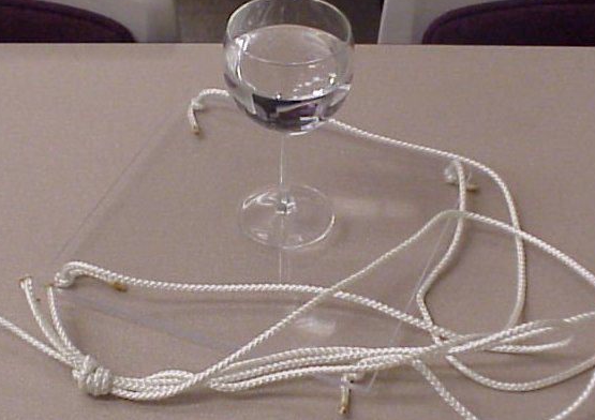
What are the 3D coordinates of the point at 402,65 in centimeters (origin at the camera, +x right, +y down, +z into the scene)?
(10, -14, 90)

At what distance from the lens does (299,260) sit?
2.31ft

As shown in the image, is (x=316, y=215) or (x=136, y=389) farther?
(x=316, y=215)

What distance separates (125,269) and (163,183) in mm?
100

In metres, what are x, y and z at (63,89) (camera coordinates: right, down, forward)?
(-0.22, -0.11, 0.85)

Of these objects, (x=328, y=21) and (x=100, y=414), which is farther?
(x=328, y=21)

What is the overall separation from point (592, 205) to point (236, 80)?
31cm

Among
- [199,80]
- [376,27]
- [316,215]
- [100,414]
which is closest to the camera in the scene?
[100,414]

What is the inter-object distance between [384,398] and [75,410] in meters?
0.20

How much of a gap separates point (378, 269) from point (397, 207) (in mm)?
74

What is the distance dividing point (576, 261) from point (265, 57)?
0.97 feet

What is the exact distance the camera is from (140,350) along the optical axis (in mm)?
632

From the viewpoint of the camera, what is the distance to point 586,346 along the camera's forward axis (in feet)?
2.09

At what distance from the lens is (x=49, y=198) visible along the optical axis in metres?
0.74

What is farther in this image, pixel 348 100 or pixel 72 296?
pixel 348 100

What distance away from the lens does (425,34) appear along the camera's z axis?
1.02m

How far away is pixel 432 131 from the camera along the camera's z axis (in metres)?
0.82

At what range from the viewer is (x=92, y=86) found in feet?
2.82

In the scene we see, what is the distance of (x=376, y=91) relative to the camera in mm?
863

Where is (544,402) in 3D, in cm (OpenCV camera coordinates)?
(16, 13, 60)

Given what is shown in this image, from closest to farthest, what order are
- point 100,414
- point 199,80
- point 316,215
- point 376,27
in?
point 100,414 < point 316,215 < point 199,80 < point 376,27

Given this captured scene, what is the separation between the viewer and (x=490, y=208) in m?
0.74
